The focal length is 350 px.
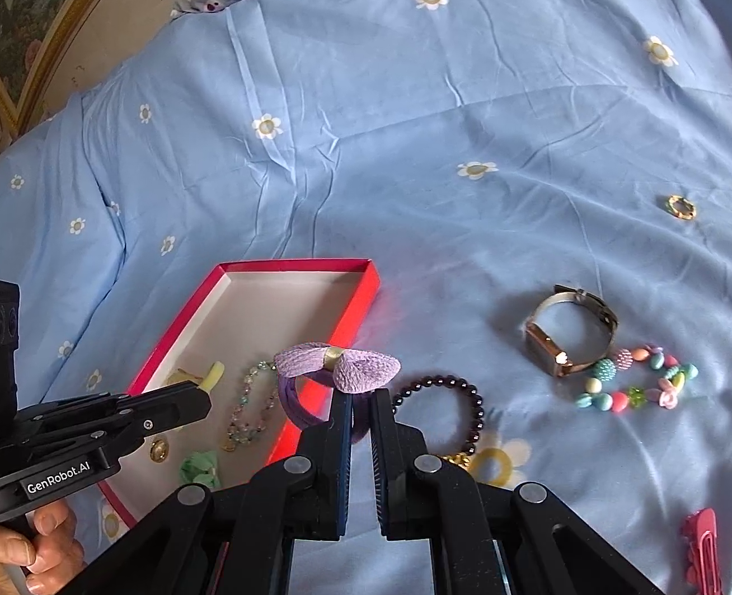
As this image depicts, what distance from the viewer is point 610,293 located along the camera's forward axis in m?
0.187

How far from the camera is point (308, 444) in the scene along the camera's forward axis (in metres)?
0.087

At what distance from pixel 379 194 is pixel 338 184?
89mm

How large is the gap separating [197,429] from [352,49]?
1.722ft

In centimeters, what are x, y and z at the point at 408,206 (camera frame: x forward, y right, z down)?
(35.1, 4.5, -9.5)

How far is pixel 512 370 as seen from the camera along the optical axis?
196mm

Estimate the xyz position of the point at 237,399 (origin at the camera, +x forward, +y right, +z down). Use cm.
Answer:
(26.7, -10.9, 8.6)

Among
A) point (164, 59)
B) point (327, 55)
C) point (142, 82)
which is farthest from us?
point (142, 82)

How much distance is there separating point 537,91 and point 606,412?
1.241 ft

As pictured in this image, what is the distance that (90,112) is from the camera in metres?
0.627

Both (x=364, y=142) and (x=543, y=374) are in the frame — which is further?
(x=364, y=142)

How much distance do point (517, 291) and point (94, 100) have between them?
113.7cm

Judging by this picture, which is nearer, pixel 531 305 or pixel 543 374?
pixel 543 374

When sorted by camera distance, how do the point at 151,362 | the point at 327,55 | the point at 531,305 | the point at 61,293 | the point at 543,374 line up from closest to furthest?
the point at 543,374 < the point at 531,305 < the point at 151,362 < the point at 327,55 < the point at 61,293

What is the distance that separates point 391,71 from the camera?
41.4 cm

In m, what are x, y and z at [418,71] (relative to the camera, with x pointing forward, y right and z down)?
(0.400, 0.074, -0.314)

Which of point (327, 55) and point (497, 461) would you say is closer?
point (497, 461)

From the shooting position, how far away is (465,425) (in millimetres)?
186

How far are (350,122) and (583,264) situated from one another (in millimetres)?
379

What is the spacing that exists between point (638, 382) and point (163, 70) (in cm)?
80.3

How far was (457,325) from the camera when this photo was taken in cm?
23.6

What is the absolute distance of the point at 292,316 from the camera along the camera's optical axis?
1.026ft

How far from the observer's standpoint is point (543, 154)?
1.040 feet
